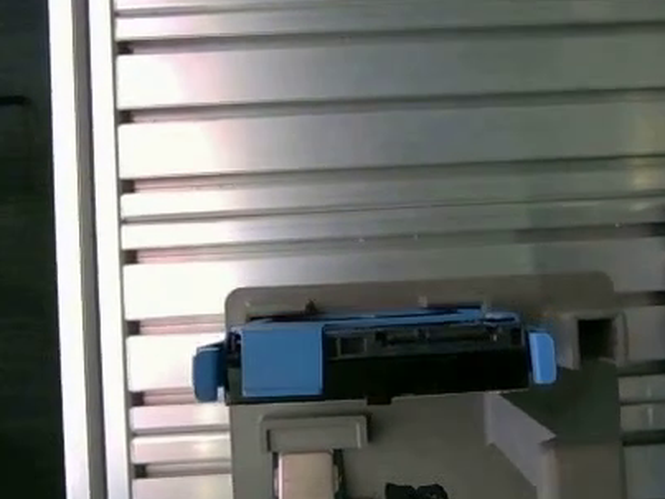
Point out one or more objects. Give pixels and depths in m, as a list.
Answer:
- disk [378,357]: 0.213 m
- grey holder [411,433]: 0.357 m

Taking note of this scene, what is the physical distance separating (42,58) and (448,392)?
4.012 ft

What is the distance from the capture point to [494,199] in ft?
1.209

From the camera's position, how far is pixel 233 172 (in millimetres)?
374

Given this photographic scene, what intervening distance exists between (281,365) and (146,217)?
196mm

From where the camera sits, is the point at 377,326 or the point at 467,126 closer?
the point at 377,326

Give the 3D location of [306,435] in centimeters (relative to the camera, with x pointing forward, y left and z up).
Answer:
(35.1, 1.4, -10.0)

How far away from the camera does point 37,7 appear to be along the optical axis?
1.226m

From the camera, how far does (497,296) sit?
360mm

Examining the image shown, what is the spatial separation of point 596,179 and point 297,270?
0.179m

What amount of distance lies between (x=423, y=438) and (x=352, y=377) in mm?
164

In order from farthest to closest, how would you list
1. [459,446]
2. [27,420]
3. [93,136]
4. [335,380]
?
[27,420] → [93,136] → [459,446] → [335,380]

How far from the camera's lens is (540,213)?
1.205ft

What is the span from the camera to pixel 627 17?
0.370 m

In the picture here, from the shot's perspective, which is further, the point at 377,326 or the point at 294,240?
the point at 294,240

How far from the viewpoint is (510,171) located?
0.369 m

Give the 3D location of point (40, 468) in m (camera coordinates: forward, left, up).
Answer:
(1.193, 0.520, -0.391)

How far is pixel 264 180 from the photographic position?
37.4 cm
